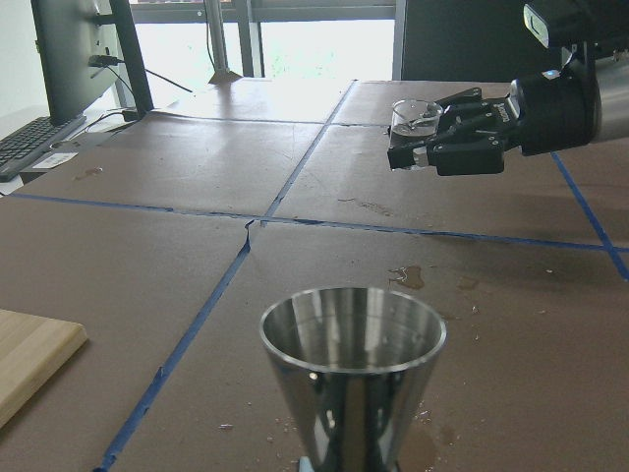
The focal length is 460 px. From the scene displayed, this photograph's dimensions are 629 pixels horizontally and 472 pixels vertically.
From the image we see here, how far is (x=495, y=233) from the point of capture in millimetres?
538

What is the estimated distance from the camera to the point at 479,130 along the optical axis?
1.387 feet

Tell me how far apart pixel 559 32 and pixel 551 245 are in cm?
24.5

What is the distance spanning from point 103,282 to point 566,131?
46.7 cm

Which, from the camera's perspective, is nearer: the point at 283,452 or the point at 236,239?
the point at 283,452

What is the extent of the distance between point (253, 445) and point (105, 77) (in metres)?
1.002

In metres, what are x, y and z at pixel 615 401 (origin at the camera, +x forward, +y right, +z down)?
(0.332, 0.219, 0.119)

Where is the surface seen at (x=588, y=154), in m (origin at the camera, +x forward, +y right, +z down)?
(0.736, 0.441, -0.135)

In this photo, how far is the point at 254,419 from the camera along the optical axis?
1.078 feet

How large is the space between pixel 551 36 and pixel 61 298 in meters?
0.497

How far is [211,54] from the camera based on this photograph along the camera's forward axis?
4.106 ft

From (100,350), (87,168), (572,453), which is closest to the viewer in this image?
(572,453)

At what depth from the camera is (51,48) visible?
2.592 ft

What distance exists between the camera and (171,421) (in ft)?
1.079

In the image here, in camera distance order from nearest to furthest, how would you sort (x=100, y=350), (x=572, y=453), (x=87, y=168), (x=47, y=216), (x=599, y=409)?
1. (x=572, y=453)
2. (x=599, y=409)
3. (x=100, y=350)
4. (x=47, y=216)
5. (x=87, y=168)

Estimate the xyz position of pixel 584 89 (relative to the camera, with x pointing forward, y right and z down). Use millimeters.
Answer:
(378, 224, -124)

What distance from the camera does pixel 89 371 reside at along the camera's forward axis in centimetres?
37.2

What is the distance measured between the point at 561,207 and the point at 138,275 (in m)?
0.522

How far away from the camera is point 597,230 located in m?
0.537

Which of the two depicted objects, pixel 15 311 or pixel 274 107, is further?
pixel 274 107

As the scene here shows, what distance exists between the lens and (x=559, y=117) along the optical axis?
391 millimetres

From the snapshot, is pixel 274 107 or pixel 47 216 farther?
pixel 274 107
